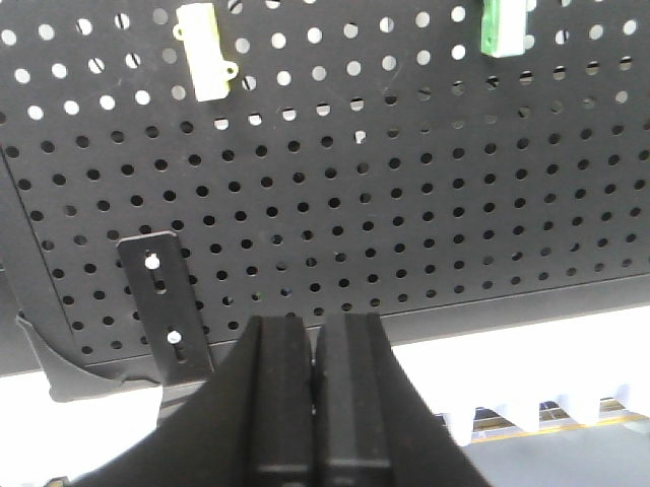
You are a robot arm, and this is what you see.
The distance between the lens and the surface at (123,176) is 9.3 inches.
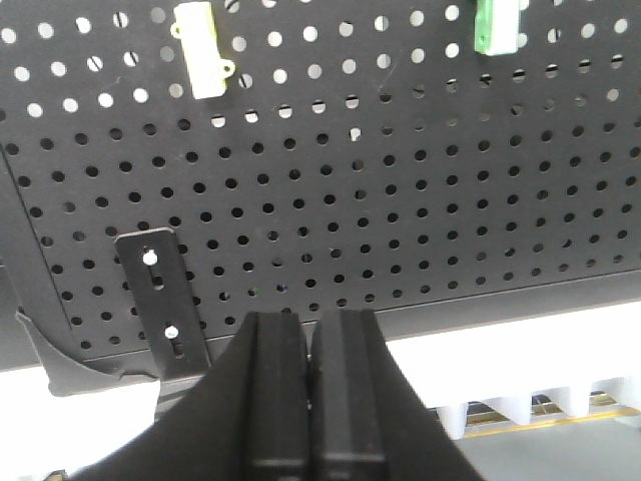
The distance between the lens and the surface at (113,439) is 10.7 inches.
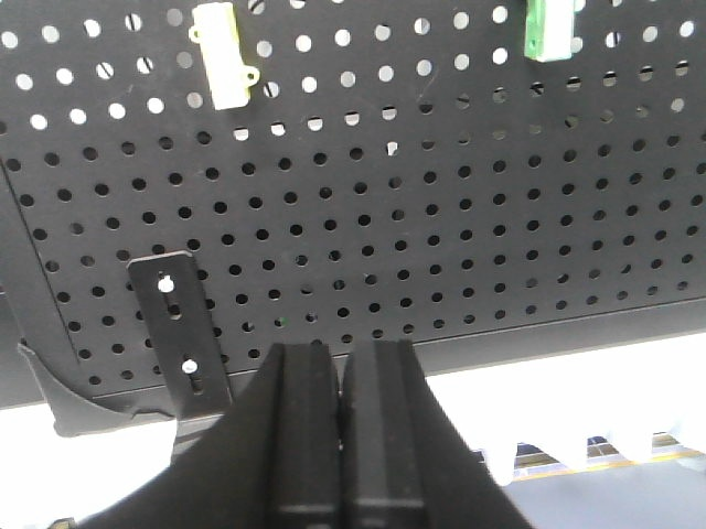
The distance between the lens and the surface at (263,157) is 9.2 inches.
